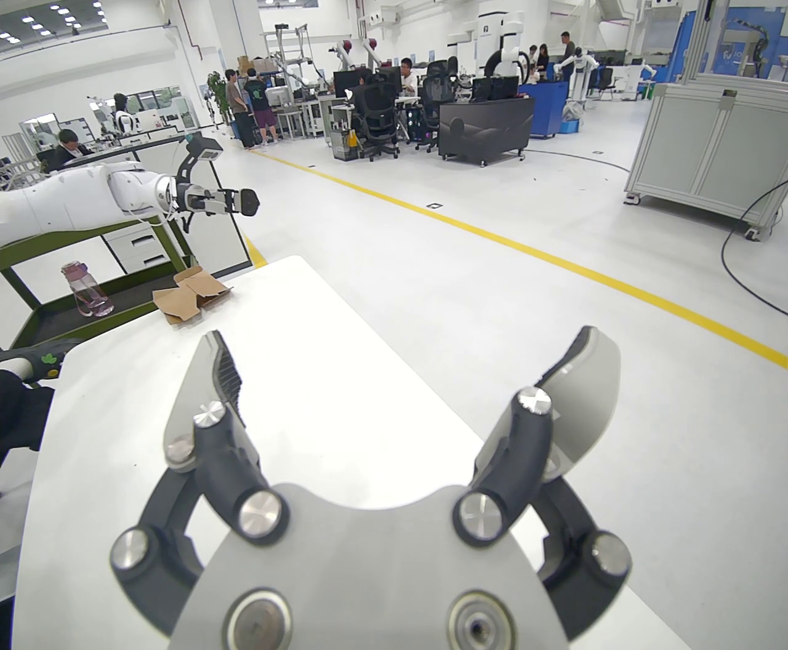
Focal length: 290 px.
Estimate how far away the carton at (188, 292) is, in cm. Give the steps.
Physical size ≈ 13.9 cm
Endpoints: (163, 312), (212, 275)
Size in the image = √((212 - 163)² + (312 - 275)²) = 61 px
Depth = focal length · physical size / size in the image = 290 · 13.9 / 61 = 66.1 cm
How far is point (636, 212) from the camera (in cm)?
232.1
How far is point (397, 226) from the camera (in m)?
2.421
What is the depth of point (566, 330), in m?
1.346
